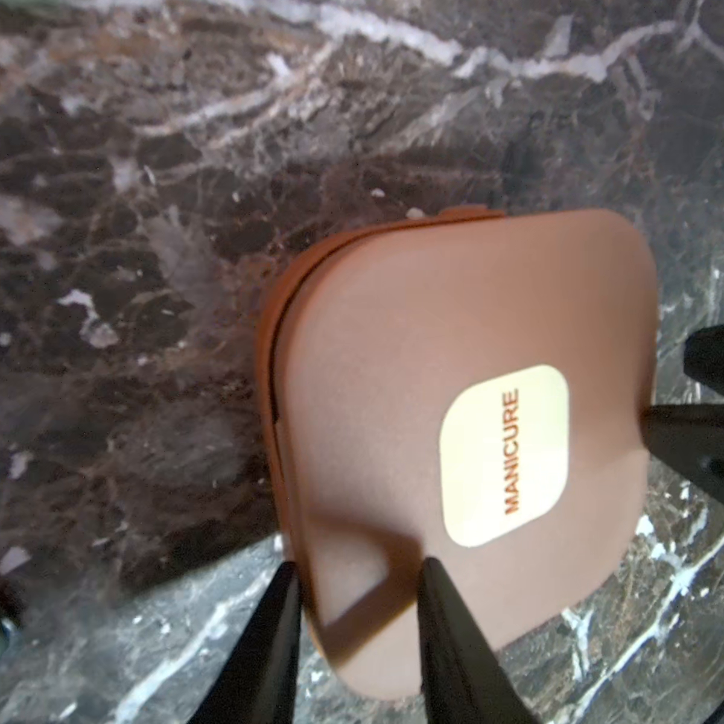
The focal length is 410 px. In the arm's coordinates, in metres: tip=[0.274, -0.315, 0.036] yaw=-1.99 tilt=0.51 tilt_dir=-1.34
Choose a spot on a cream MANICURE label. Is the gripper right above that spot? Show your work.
Cream MANICURE label: at (506, 420)
Going straight down, the gripper lands at: (357, 581)
Error right in the image ≈ 0.035 m
Error up in the image ≈ 0.034 m
Image right, in the arm's axes = (cos(yaw), sin(yaw)) = (cos(-1.99), sin(-1.99)) = (-0.407, -0.913)
Image up, in the arm's axes = (-sin(yaw), cos(yaw)) = (0.913, -0.407)
Move = error right × image right + error up × image up = 0.035 × (-0.407, -0.913) + 0.034 × (0.913, -0.407) = (0.017, -0.046) m
New position = tip + move = (0.274, -0.315) + (0.017, -0.046) = (0.291, -0.361) m
Length of the move = √(0.017² + (-0.046)²) = 0.049 m
Lined up (within 0.02 m)? 0.049 ≥ 0.02, so no
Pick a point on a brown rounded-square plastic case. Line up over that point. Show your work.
Brown rounded-square plastic case: at (409, 310)
Going straight down, the gripper lands at: (357, 581)
Error right in the image ≈ 0.008 m
Error up in the image ≈ 0.060 m
Image right, in the arm's axes = (cos(yaw), sin(yaw)) = (cos(-1.99), sin(-1.99)) = (-0.407, -0.913)
Image up, in the arm's axes = (-sin(yaw), cos(yaw)) = (0.913, -0.407)
Move = error right × image right + error up × image up = 0.008 × (-0.407, -0.913) + 0.060 × (0.913, -0.407) = (0.052, -0.032) m
New position = tip + move = (0.274, -0.315) + (0.052, -0.032) = (0.326, -0.347) m
Length of the move = √(0.052² + (-0.032)²) = 0.061 m
Lined up already (within 0.02 m)? 0.061 ≥ 0.02, so no
